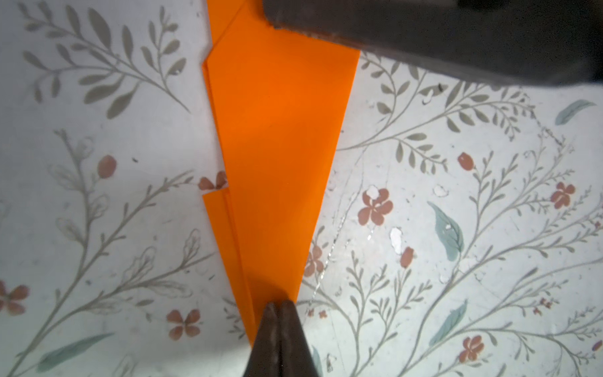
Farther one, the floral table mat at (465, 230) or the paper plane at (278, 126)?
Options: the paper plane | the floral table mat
the floral table mat
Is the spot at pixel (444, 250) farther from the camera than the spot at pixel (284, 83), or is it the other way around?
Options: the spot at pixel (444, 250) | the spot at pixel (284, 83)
the spot at pixel (444, 250)
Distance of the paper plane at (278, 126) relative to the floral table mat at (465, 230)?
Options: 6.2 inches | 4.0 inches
4.0 inches
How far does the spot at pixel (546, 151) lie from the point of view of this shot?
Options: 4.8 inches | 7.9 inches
4.8 inches
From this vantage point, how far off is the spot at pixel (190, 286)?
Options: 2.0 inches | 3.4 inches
3.4 inches
